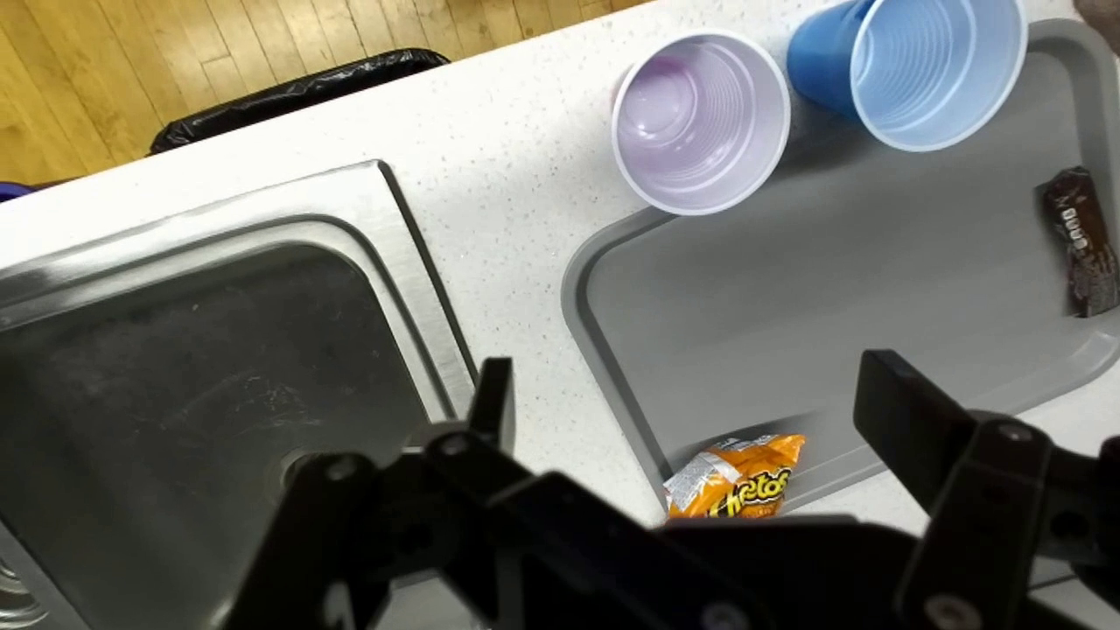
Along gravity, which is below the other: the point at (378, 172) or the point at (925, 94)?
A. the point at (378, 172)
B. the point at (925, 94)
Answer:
A
